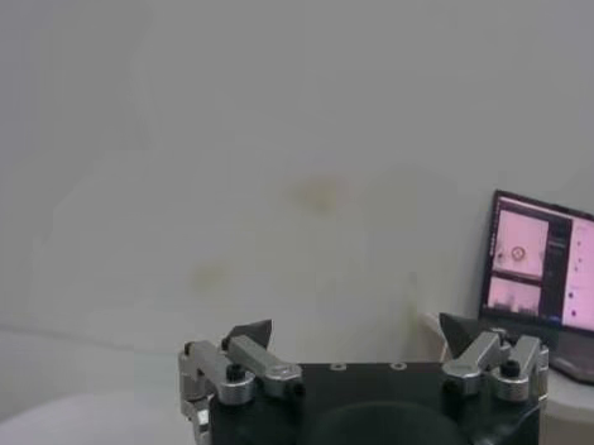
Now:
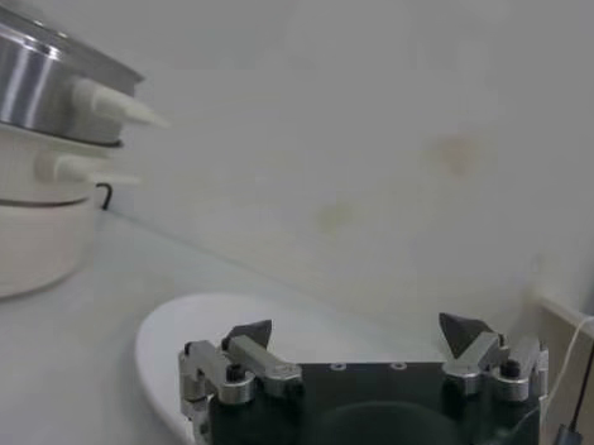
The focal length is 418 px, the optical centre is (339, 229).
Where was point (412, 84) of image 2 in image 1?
[261, 135]
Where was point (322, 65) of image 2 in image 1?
[167, 131]
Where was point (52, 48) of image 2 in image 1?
out of view
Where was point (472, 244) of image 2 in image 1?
[349, 277]
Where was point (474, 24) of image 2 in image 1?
[310, 71]
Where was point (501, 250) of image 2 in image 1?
[377, 277]
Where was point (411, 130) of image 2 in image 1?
[268, 180]
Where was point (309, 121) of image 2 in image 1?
[163, 189]
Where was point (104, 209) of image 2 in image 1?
out of view
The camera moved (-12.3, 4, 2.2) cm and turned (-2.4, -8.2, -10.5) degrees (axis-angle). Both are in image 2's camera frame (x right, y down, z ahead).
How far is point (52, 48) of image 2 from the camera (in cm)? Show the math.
In image 1: out of view, so can't triangulate
Depth: about 29.4 cm
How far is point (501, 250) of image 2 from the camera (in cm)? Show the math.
In image 1: (377, 277)
Lens distortion: small
With the camera's turn undone = (377, 277) rotated by (2.4, 8.2, 10.5) degrees = (430, 272)
Parallax in x = 430 - 501 = -71 px
Pixels from centre = 430 - 339 = 91 px
Depth = (focal length * move right - pixels from centre * move ahead) / parallax = (418 * (-12.3) - 91 * 2.2) / (-71) = (-5141.4 - 200.2) / (-71) = -5341.6 / (-71) = 75.2 cm
